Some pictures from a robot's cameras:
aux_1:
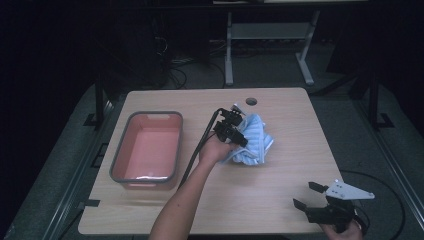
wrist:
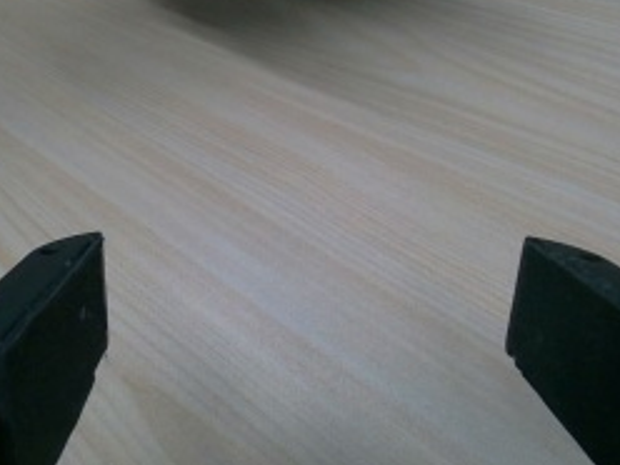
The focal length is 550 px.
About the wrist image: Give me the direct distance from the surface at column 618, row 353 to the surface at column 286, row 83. 0.174 metres.
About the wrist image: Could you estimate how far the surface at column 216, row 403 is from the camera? 0.138 metres.
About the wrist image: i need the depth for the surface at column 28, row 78 0.230 metres.
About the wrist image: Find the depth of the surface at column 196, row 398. 0.138 metres.
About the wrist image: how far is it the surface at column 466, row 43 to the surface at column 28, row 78 0.195 metres.
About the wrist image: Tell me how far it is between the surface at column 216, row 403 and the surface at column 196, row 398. 0.005 metres.
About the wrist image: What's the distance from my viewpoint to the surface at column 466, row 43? 0.246 metres.
